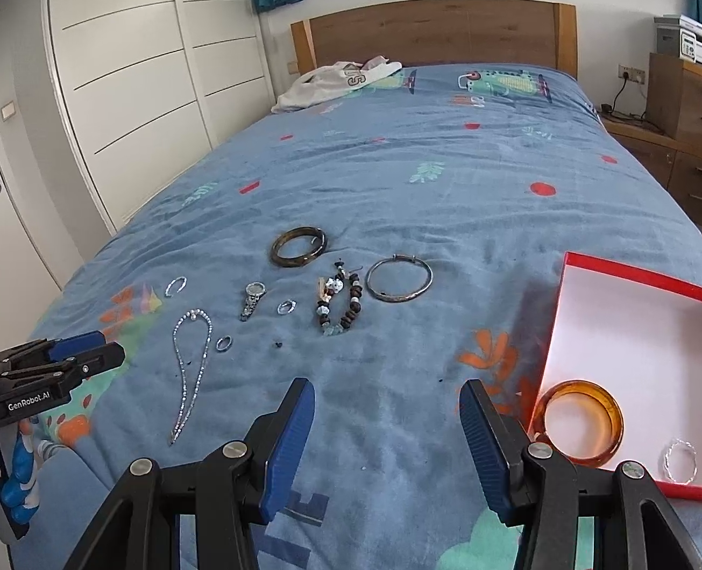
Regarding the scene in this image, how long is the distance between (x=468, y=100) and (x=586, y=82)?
37.07 inches

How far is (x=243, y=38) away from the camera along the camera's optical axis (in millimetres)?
1538

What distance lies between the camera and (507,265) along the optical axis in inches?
13.11

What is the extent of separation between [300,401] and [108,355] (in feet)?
0.633

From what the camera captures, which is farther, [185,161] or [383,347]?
[185,161]

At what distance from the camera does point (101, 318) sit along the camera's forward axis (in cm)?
44.4

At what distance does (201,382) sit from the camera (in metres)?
0.309

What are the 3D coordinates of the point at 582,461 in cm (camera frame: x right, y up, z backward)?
(15.9, -12.4, -16.6)

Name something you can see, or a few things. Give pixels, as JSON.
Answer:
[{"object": "twisted silver bracelet", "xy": [680, 461]}]

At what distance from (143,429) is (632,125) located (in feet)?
6.276

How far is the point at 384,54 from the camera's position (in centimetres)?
150.3

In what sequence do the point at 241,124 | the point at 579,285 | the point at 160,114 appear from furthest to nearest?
1. the point at 241,124
2. the point at 160,114
3. the point at 579,285

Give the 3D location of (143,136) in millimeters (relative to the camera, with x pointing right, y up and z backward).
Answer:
(-919, 649, -1134)

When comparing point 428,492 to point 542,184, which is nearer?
point 428,492

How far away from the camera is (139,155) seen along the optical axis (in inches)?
44.64

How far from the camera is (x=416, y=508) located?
0.183m

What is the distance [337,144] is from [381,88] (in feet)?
2.405

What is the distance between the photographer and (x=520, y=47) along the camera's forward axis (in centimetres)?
119.1
